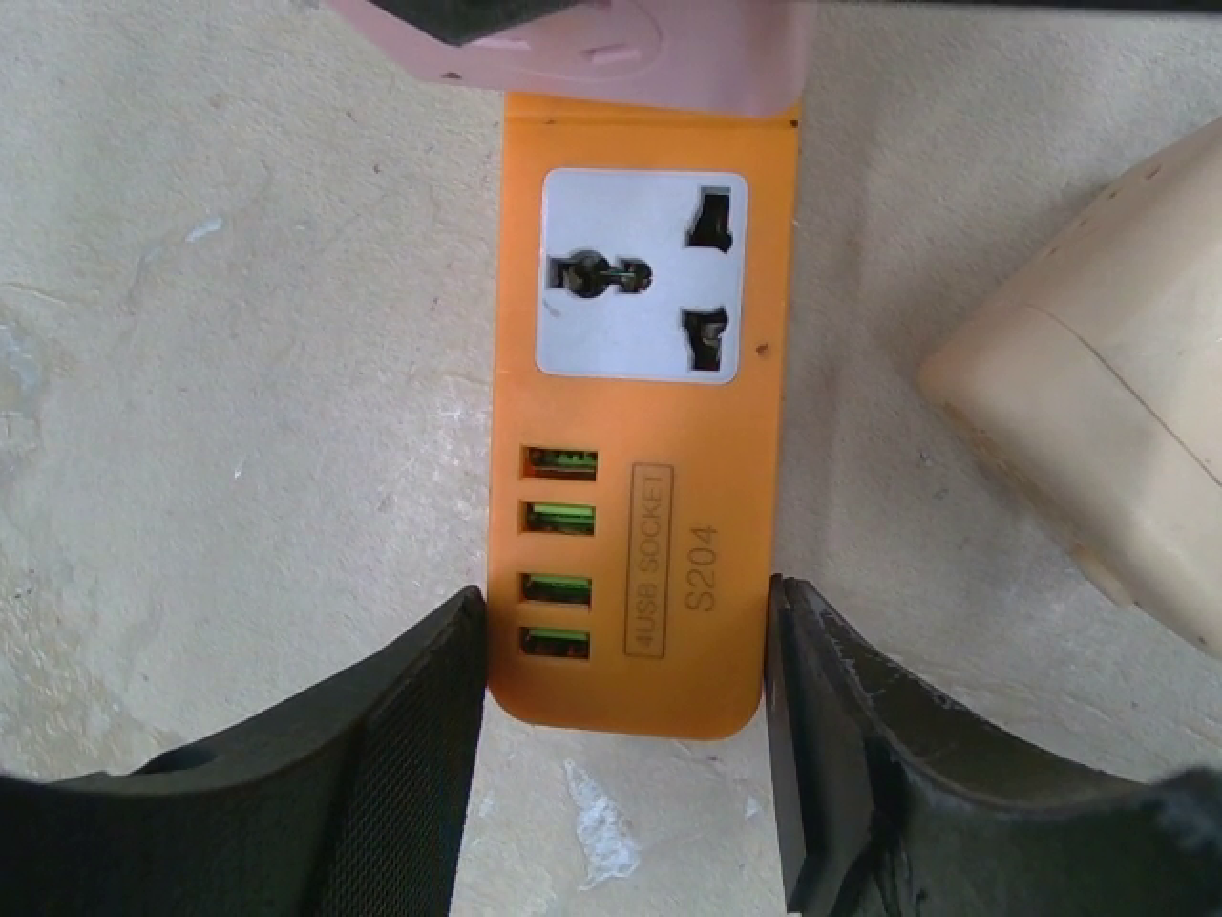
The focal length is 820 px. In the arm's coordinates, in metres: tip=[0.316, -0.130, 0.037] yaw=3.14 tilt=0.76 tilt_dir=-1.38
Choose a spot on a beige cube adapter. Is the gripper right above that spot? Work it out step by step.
Beige cube adapter: at (1209, 381)
Spot straight below the gripper: (640, 600)
Offset right in the picture: about 0.080 m
Offset up in the picture: about 0.040 m
Picture right, in the arm's axes = (cos(yaw), sin(yaw)) = (cos(3.14), sin(3.14)) = (-1.000, 0.002)
Picture up, in the arm's axes = (-sin(yaw), cos(yaw)) = (-0.002, -1.000)
Move = offset right * picture right + offset up * picture up = 0.080 * (-1.000, 0.002) + 0.040 * (-0.002, -1.000) = (-0.080, -0.040) m
Target = tip + move = (0.316, -0.130) + (-0.080, -0.040) = (0.236, -0.170) m
Distance to move = sqrt((-0.080)^2 + (-0.040)^2) = 0.089 m
Lined up (within 0.02 m)? 0.089 >= 0.02, so no
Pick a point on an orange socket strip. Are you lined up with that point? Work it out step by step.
Orange socket strip: at (646, 190)
Spot straight below the gripper: (640, 600)
Offset right in the picture: about 0.004 m
Offset up in the picture: about 0.070 m
Picture right, in the arm's axes = (cos(yaw), sin(yaw)) = (cos(3.14), sin(3.14)) = (-1.000, 0.002)
Picture up, in the arm's axes = (-sin(yaw), cos(yaw)) = (-0.002, -1.000)
Move = offset right * picture right + offset up * picture up = 0.004 * (-1.000, 0.002) + 0.070 * (-0.002, -1.000) = (-0.004, -0.070) m
Target = tip + move = (0.316, -0.130) + (-0.004, -0.070) = (0.312, -0.200) m
Distance to move = sqrt((-0.004)^2 + (-0.070)^2) = 0.070 m
Lined up (within 0.02 m)? 0.070 >= 0.02, so no
